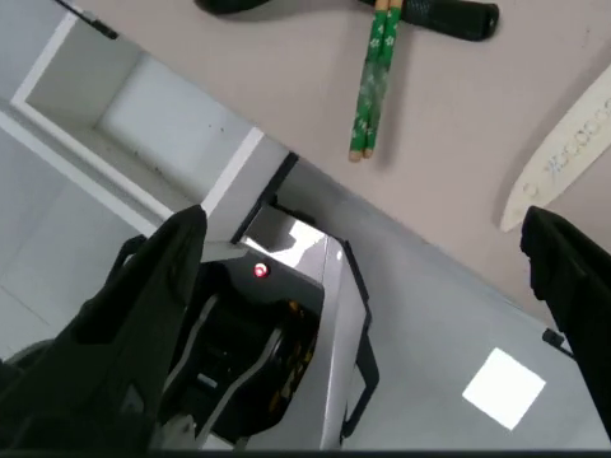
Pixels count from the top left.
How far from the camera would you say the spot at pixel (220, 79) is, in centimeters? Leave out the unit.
23.7
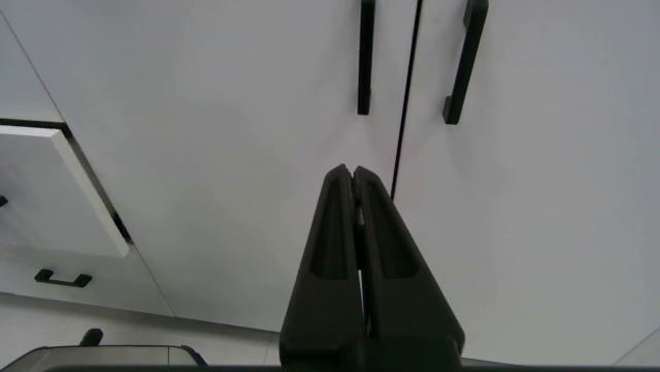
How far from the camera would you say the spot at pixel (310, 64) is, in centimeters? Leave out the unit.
31.1
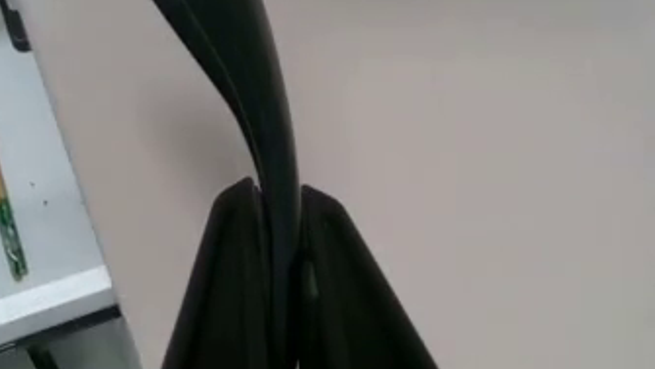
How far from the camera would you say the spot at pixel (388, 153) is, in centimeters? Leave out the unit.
21.9
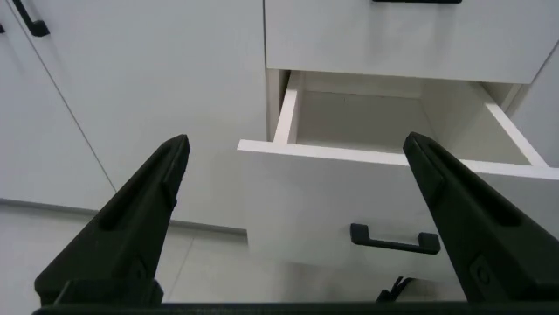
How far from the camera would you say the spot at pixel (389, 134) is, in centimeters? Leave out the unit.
59.4
